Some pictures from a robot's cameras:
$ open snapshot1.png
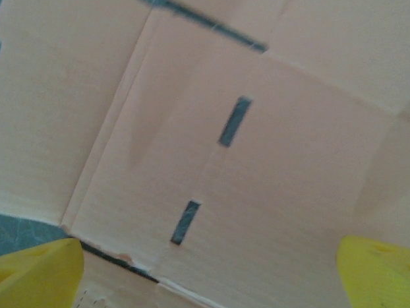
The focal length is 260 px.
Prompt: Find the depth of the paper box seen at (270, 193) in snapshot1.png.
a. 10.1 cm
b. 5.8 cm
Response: a

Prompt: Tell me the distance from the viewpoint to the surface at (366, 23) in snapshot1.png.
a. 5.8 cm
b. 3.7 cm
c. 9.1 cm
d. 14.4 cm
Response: c

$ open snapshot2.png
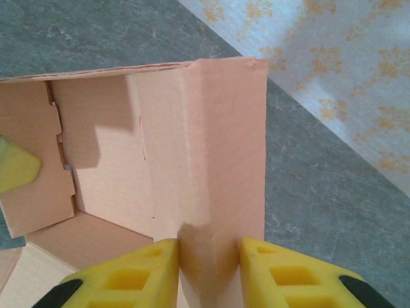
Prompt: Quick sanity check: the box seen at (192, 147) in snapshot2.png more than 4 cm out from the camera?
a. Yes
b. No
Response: a

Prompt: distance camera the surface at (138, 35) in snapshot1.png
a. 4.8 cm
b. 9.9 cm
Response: b

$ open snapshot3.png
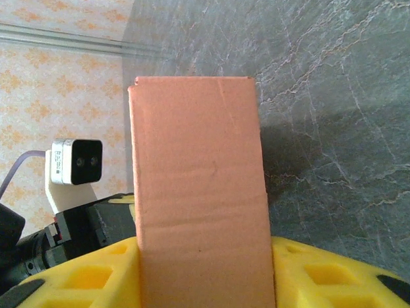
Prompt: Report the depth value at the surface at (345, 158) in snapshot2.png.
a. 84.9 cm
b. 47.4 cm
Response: b

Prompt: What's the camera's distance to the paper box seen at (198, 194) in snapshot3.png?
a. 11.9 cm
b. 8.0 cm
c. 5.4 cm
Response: b

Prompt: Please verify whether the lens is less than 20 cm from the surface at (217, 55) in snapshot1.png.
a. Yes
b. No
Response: a

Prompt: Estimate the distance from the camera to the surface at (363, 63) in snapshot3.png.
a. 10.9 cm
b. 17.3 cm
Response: a

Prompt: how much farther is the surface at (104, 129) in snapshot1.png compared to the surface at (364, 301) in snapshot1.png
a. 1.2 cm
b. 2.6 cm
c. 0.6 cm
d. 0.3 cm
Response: b

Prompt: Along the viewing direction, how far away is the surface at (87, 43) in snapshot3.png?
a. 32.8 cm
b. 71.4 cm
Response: b

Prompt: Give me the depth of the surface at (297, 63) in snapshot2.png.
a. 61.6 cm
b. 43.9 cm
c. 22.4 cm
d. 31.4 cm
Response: b

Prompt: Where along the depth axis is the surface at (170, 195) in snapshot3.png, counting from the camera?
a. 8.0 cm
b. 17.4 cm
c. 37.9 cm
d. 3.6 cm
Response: a

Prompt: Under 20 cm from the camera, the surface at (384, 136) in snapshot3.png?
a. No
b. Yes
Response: b

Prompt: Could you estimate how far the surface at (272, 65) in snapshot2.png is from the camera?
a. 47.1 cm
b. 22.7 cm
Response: a

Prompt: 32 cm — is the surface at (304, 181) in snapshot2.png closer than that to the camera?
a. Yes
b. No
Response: b

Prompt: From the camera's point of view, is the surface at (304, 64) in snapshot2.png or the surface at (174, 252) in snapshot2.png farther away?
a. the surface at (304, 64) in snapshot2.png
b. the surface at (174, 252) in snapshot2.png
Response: a

